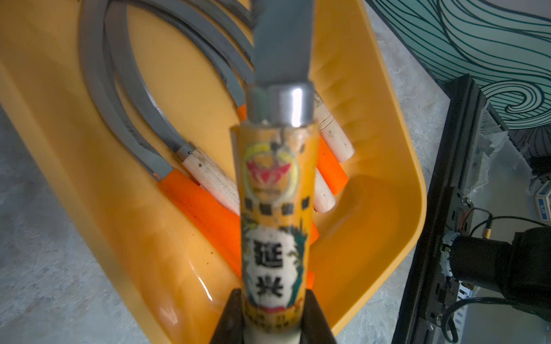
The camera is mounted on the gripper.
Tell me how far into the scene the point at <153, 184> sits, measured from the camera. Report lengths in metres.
~0.16 metres
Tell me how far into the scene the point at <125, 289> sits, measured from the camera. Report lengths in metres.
~0.10 metres
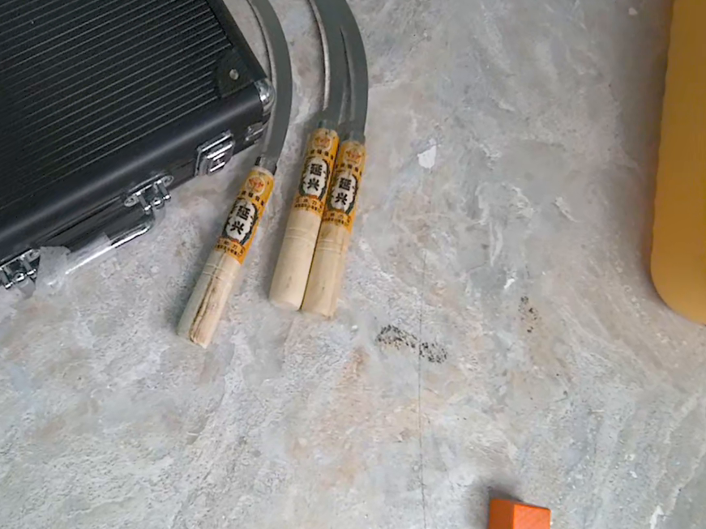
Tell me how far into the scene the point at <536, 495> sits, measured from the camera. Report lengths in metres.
~0.43 metres
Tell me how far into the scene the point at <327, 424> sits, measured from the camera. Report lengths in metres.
~0.39 metres
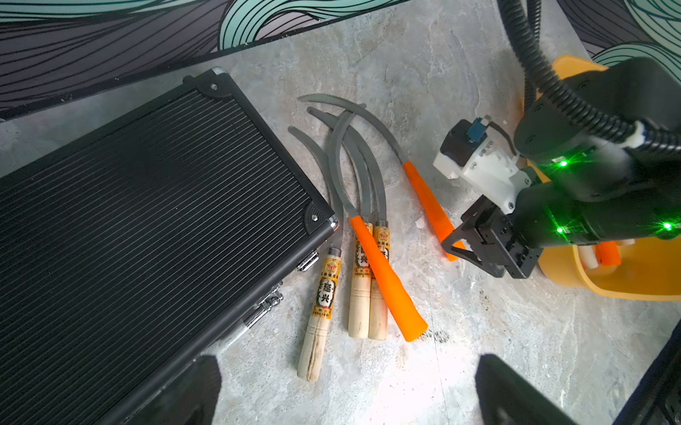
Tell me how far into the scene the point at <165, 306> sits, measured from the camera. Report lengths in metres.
~0.23 metres
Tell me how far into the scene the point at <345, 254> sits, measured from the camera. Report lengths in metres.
~0.34 metres
